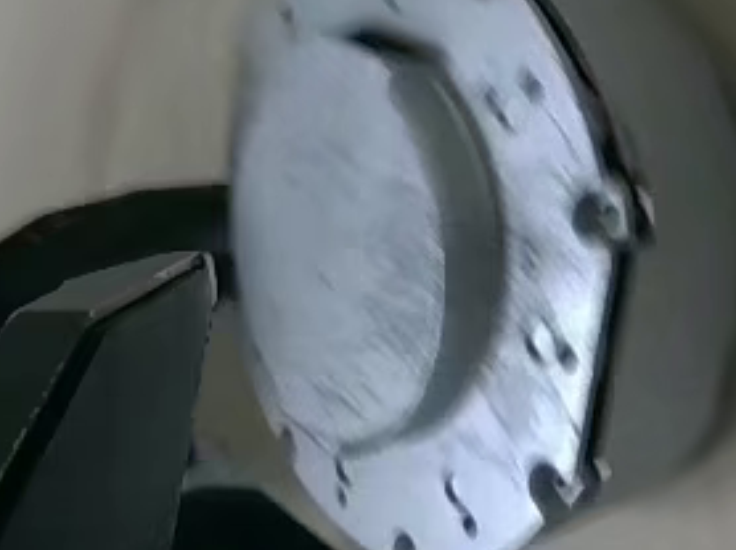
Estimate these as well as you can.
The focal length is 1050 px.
Looking through the camera, the point at (33,363) is about 7 centimetres away.
Looking through the camera, the point at (393,318) is about 14 centimetres away.
Looking through the camera, the point at (263,247) is about 17 centimetres away.
